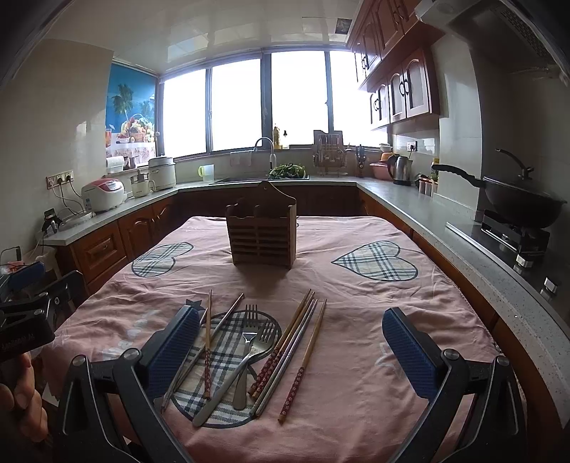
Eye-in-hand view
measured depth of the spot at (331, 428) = 0.16 m
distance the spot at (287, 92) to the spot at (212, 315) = 2.36 m
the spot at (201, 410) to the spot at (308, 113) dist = 2.43 m
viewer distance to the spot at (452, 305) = 0.31 m
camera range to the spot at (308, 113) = 2.01 m
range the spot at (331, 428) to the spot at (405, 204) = 0.89 m
